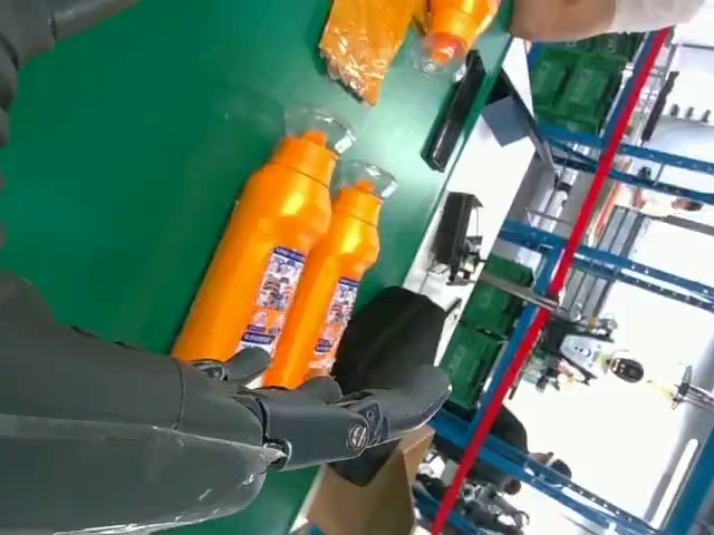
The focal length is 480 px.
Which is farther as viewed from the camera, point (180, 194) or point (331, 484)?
point (331, 484)

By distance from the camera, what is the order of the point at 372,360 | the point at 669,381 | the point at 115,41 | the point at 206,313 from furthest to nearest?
1. the point at 669,381
2. the point at 372,360
3. the point at 206,313
4. the point at 115,41

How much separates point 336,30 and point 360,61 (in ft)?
0.161

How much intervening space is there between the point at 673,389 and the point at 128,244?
4.023 meters

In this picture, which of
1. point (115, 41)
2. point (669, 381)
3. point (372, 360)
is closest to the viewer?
point (115, 41)

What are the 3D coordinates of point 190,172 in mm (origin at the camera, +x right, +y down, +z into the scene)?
(-123, -70, 347)

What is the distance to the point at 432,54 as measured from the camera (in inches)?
20.33

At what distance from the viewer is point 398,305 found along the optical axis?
0.688 metres

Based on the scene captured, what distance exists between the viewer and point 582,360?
3.592 m

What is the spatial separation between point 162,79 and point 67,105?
0.211 ft

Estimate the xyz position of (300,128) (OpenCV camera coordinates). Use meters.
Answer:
(-0.047, -0.115, 0.398)

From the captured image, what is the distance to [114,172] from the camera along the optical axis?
295mm

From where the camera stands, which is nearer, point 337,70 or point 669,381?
point 337,70

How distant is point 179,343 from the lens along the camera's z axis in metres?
0.381

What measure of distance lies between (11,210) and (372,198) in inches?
12.43

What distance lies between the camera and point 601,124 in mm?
2384

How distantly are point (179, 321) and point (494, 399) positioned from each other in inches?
85.55

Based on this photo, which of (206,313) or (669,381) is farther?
(669,381)

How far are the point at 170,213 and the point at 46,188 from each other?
92 millimetres

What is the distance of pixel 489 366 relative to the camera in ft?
7.909

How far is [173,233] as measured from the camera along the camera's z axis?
35.7cm

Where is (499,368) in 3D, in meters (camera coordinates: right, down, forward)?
(0.694, 0.497, 2.404)

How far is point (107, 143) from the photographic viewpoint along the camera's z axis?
0.284 meters
